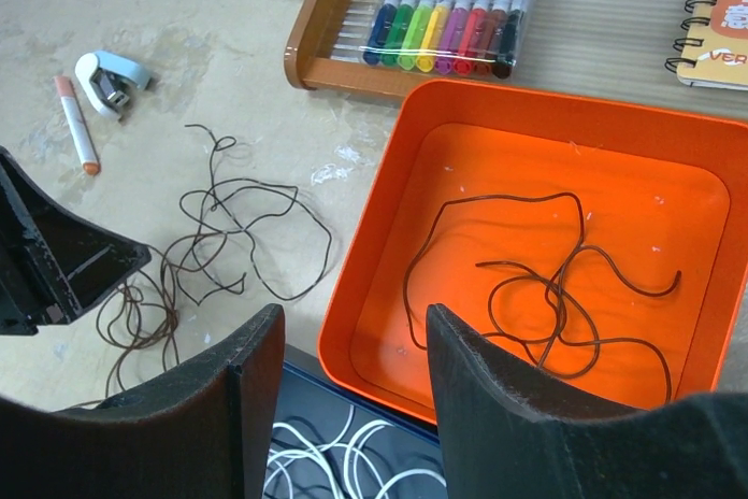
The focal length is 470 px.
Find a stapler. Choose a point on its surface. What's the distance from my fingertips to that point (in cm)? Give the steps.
Where the fingertips would meet: at (353, 313), depth ~ 15.0 cm
Stapler: at (108, 72), depth ~ 42.2 cm
Forward = object depth - fingertip depth = 42.2 - 15.0 = 27.2 cm
Right of the fingertips ~ -22.8 cm
Down from the fingertips ~ -19.1 cm
Total distance = sqrt(forward**2 + right**2 + down**2) = sqrt(27.2**2 + (-22.8)**2 + (-19.1)**2) = 40.3 cm
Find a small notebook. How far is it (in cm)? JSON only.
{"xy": [741, 47], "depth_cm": 24.5}
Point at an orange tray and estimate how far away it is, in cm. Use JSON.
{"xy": [667, 172], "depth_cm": 27.0}
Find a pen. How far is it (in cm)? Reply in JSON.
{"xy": [63, 83], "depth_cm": 45.8}
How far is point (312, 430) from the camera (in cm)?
30.8
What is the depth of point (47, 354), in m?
0.404
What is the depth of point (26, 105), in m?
0.482
